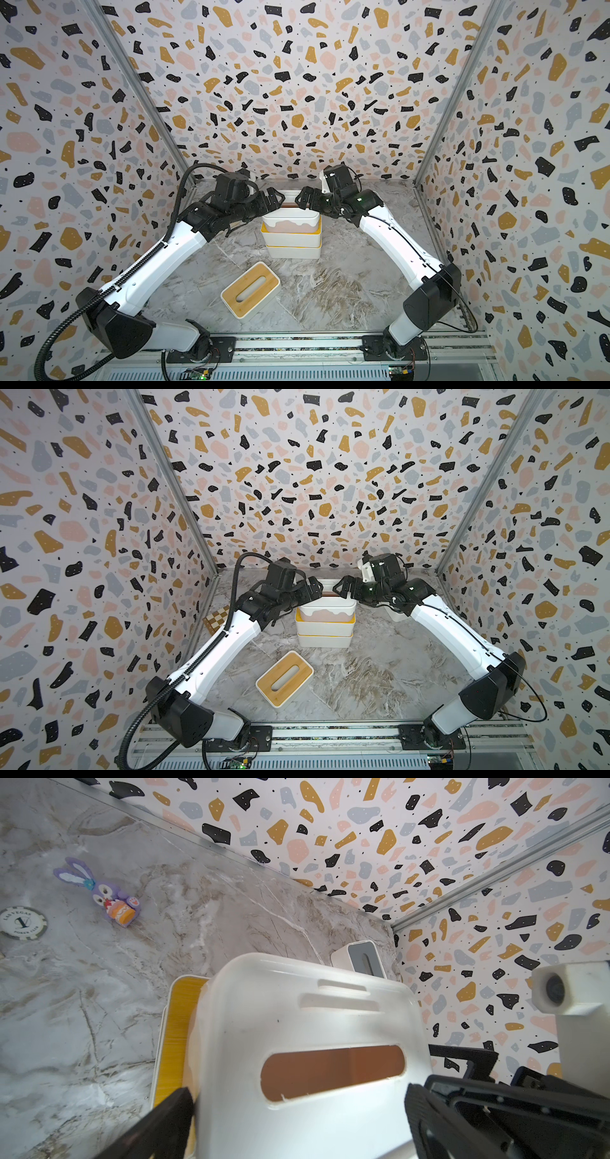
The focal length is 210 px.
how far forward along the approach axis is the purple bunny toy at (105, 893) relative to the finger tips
around 254 mm
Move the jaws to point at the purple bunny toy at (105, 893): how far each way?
left 274 mm, up 51 mm
